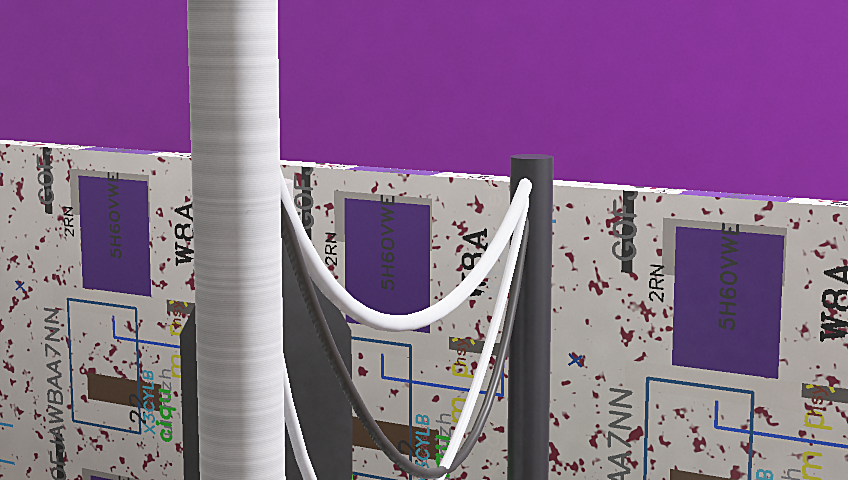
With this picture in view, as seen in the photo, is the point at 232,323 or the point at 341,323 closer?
the point at 232,323

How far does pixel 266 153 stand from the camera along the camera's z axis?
0.441 metres

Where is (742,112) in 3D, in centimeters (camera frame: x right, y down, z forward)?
(81.6, -32.6, 388.1)

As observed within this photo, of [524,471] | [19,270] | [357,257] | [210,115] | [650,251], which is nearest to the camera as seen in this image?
[210,115]

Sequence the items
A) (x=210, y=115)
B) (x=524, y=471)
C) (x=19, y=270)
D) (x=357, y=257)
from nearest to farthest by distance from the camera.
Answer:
(x=210, y=115) < (x=524, y=471) < (x=357, y=257) < (x=19, y=270)

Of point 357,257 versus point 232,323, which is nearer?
point 232,323

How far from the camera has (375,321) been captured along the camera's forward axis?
0.548 metres

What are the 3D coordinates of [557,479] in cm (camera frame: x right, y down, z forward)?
(8.5, 15.3, 96.5)

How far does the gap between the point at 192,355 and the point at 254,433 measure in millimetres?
308

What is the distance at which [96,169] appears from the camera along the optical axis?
3.647ft

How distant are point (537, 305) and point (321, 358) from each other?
0.369ft

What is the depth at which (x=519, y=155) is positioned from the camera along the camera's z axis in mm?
720

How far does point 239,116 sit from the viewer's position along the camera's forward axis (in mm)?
435

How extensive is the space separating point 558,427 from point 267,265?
1.775 feet

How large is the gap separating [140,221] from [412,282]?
227 millimetres

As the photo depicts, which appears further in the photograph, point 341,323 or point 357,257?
point 357,257

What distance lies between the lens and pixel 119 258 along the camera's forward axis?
1114mm

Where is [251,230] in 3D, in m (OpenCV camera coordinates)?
(-0.050, -0.003, 0.441)

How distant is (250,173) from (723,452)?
543mm

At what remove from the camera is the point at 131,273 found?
1111mm

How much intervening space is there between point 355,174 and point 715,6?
3042mm

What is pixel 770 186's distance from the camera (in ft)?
12.662

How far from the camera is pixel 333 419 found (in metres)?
0.762
